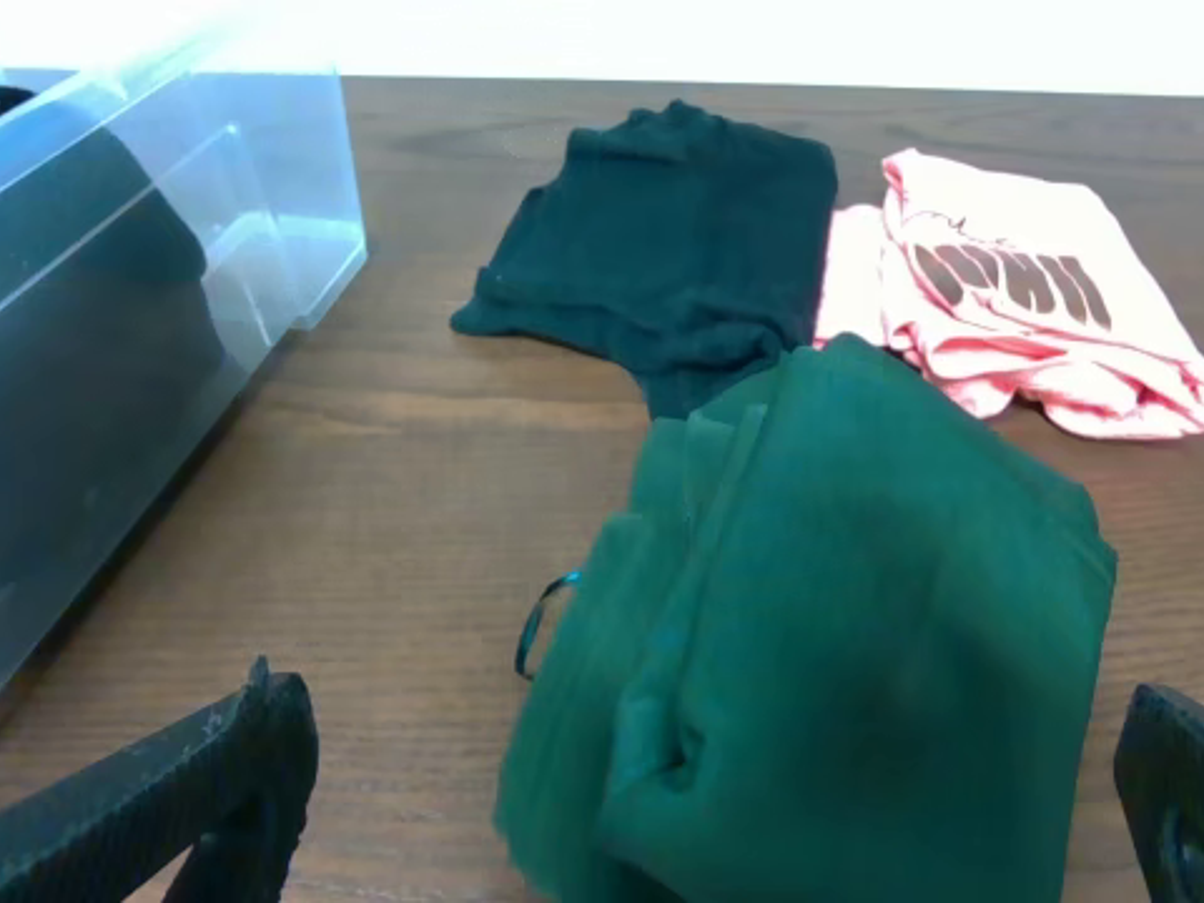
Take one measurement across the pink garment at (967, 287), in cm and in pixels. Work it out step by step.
Actual span ≈ 15.6 cm
Endpoints: (829, 259), (1188, 333)
Span in the image = √((1188 - 829)² + (333 - 259)²) = 367 px
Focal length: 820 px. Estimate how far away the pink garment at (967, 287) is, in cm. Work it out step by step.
Distance = focal length · actual span / span in the image = 820 · 15.6 / 367 = 34.9 cm
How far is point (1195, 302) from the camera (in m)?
0.398
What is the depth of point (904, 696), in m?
0.186
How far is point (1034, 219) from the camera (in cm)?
37.6
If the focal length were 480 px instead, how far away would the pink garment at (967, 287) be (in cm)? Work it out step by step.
Distance = focal length · actual span / span in the image = 480 · 15.6 / 367 = 20.4 cm
